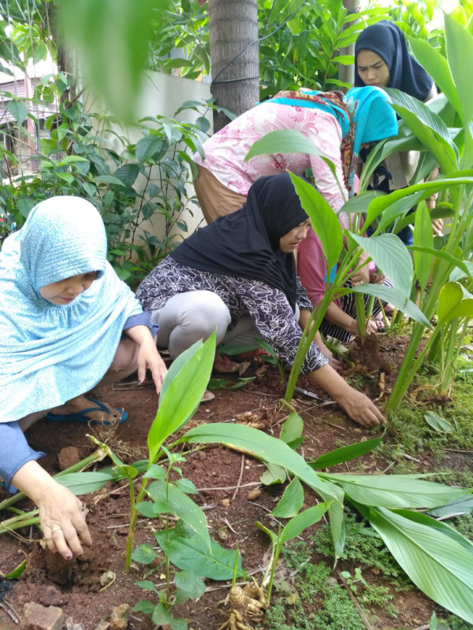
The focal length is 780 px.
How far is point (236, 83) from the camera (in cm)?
304.1
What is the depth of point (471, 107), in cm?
206.1
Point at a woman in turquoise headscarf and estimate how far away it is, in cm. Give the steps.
Position in the image: (310, 121)
Edge pixels: (194, 183), (392, 110)
Span in the image = sqrt((392 - 194)^2 + (183 - 110)^2) = 211 px
Physical span ≈ 73.7 cm
Distance from the camera = focal length * physical span / span in the image = 780 * 73.7 / 211 = 272.4 cm
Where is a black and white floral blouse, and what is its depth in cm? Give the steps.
Position in the image: (237, 305)
Edge pixels: (152, 272), (327, 360)
Span in the image = sqrt((327 - 152)^2 + (360 - 272)^2) = 196 px
Physical span ≈ 60.8 cm
Distance from the camera = focal length * physical span / span in the image = 780 * 60.8 / 196 = 242.0 cm
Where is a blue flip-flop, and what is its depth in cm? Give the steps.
Position in the image: (84, 416)
Edge pixels: (46, 417), (126, 413)
Span in the image = sqrt((126 - 46)^2 + (417 - 413)^2) = 80 px
Physical span ≈ 22.8 cm
Distance from the camera = focal length * physical span / span in the image = 780 * 22.8 / 80 = 222.3 cm
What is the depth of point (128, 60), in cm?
103.8
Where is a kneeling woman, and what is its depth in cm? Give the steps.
Position in the image: (245, 287)
Edge pixels: (195, 232), (370, 424)
Span in the image = sqrt((370 - 195)^2 + (424 - 232)^2) = 260 px
Physical span ≈ 80.7 cm
Distance from the camera = focal length * physical span / span in the image = 780 * 80.7 / 260 = 242.1 cm
